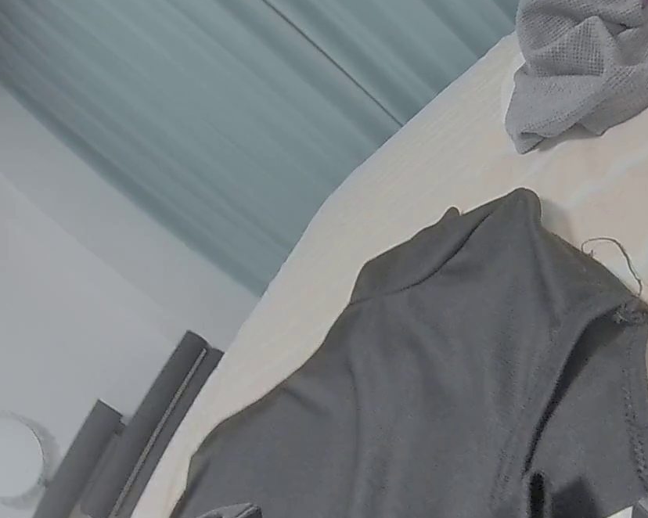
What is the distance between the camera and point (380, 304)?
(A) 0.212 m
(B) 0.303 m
(B)
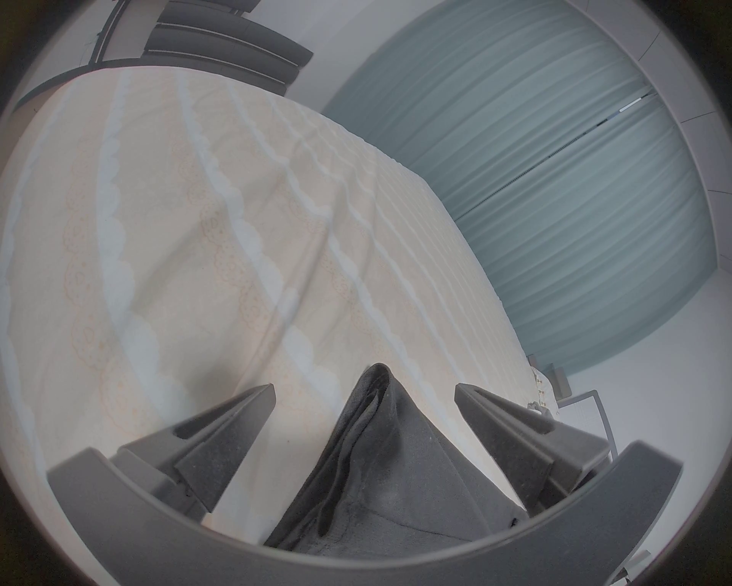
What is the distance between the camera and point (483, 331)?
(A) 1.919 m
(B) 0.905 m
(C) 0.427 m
(C)
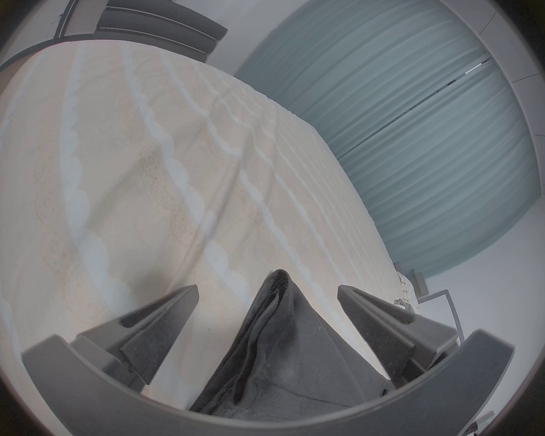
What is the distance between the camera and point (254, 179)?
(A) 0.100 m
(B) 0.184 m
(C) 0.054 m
(B)
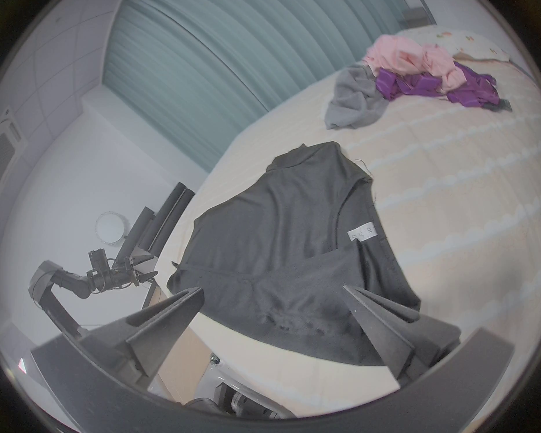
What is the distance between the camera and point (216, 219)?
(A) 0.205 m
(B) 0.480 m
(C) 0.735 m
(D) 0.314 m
(B)
